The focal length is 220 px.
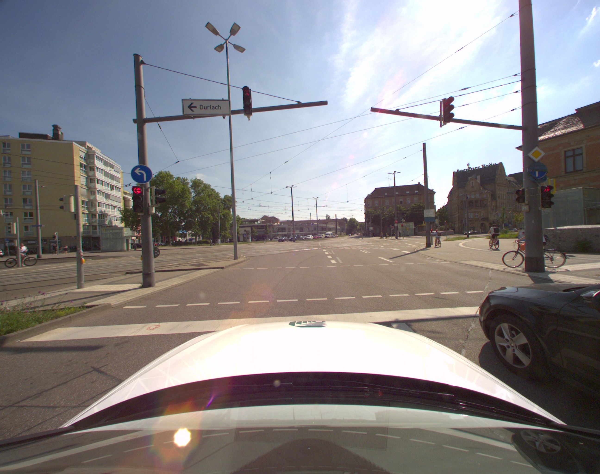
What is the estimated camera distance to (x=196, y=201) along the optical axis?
208 ft

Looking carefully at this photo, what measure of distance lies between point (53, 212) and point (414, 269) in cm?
6712

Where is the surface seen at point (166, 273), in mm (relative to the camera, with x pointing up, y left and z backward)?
(-1722, 6346, -10345)

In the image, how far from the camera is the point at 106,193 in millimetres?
55665

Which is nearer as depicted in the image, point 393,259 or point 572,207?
point 393,259

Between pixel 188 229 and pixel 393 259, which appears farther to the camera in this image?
pixel 188 229

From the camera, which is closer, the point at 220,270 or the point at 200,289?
the point at 200,289

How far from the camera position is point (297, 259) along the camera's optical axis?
15216mm

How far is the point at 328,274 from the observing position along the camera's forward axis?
8977mm

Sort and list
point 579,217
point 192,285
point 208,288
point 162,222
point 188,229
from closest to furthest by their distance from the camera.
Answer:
1. point 208,288
2. point 192,285
3. point 579,217
4. point 162,222
5. point 188,229

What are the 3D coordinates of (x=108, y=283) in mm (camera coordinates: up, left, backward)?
(-1755, 7293, -8360)

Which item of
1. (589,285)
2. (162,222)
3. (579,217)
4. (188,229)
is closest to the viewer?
(589,285)

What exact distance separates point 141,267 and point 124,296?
8.84m

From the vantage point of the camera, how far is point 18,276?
11564mm

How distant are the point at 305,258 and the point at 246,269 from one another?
5.57 meters

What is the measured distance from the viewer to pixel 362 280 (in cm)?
759

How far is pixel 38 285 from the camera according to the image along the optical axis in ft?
28.3

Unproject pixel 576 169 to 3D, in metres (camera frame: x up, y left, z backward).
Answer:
(6.77, -28.48, -23.48)

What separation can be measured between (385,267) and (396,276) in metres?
2.58

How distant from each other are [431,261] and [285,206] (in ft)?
92.2

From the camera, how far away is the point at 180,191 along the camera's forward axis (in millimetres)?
55385

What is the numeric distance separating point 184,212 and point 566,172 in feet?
230

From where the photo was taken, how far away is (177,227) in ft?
233
